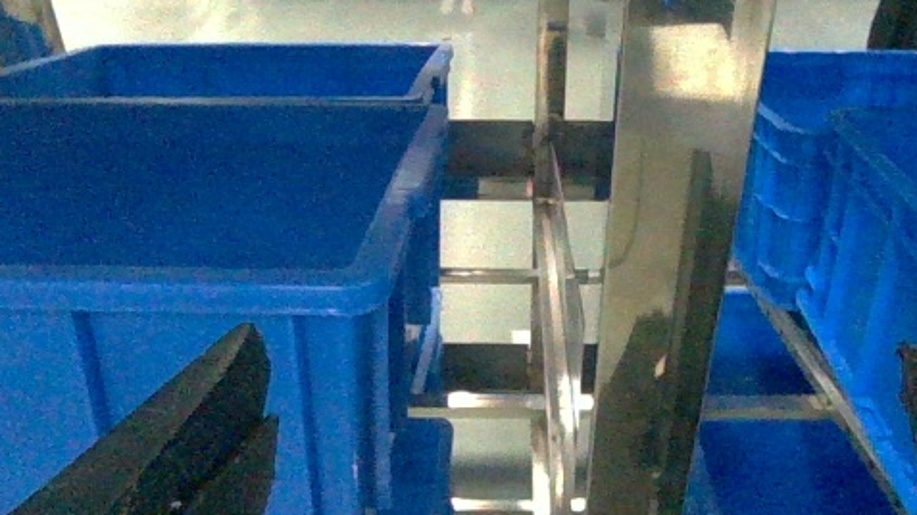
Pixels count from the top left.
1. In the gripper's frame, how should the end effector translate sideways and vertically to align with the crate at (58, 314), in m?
The gripper should go 0.21m left and 0.15m down.
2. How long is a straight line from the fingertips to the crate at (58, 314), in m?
My estimate: 0.32m.
